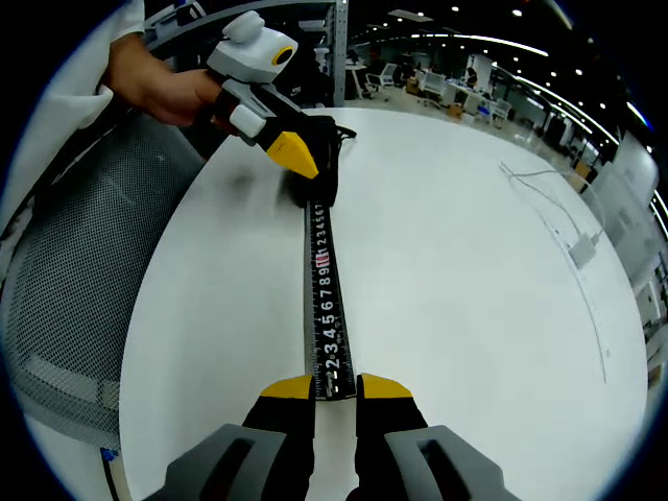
Prompt: Before I pick it up, is the tape measure wider than 0.01 m? (yes/no)
Response: Yes.

